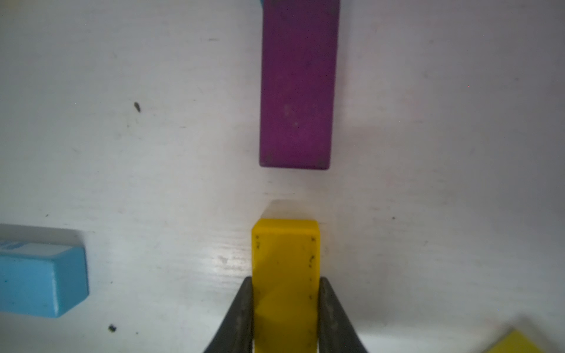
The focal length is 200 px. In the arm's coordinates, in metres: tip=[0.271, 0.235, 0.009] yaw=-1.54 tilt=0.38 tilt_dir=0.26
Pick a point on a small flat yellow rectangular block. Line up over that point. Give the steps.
Small flat yellow rectangular block: pixel (286, 251)
Going straight down, the gripper lands at: (284, 288)
Offset right in the picture ≈ 0.002 m
Offset up in the picture ≈ 0.024 m
Picture right, in the arm's axes = (cos(yaw), sin(yaw)) = (cos(-1.54), sin(-1.54)) = (0.031, -1.000)
Picture up, in the arm's axes = (-sin(yaw), cos(yaw)) = (1.000, 0.031)
Move = offset right × picture right + offset up × picture up = 0.002 × (0.031, -1.000) + 0.024 × (1.000, 0.031) = (0.024, -0.001) m
New position = tip + move = (0.271, 0.235) + (0.024, -0.001) = (0.295, 0.234) m
Distance to move = √(0.024² + (-0.001)²) = 0.024 m
Lined up before the move (within 0.02 m)? 0.024 ≥ 0.02, so no
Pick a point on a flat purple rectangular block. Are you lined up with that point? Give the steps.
Flat purple rectangular block: pixel (296, 85)
Going straight down, the gripper lands at: (284, 288)
Offset right in the picture ≈ 0.005 m
Offset up in the picture ≈ 0.085 m
Picture right, in the arm's axes = (cos(yaw), sin(yaw)) = (cos(-1.54), sin(-1.54)) = (0.031, -1.000)
Picture up, in the arm's axes = (-sin(yaw), cos(yaw)) = (1.000, 0.031)
Move = offset right × picture right + offset up × picture up = 0.005 × (0.031, -1.000) + 0.085 × (1.000, 0.031) = (0.085, -0.002) m
New position = tip + move = (0.271, 0.235) + (0.085, -0.002) = (0.356, 0.233) m
Distance to move = √(0.085² + (-0.002)²) = 0.085 m
Lined up (within 0.02 m)? 0.085 ≥ 0.02, so no
